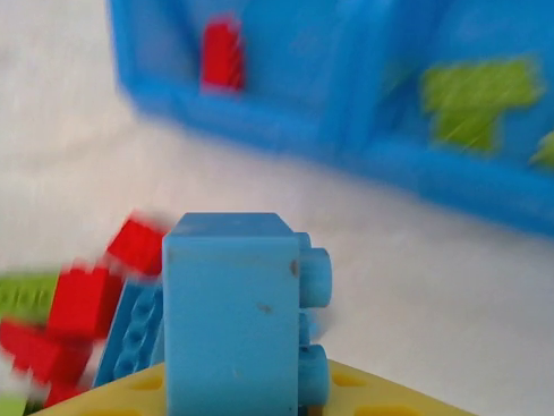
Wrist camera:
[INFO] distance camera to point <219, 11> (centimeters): 34.0
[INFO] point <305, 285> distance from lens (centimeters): 7.4
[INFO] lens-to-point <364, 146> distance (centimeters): 23.0
